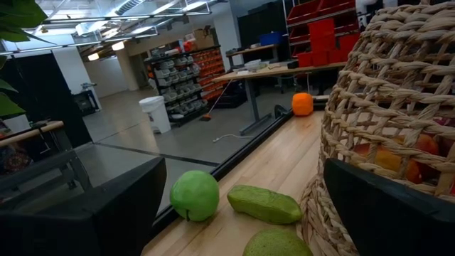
What are the camera-frame x, y, z coordinates of the round green apple, in inches? The axes are x right, y up, z backward.
(-2.1, -3.7, -14.1)

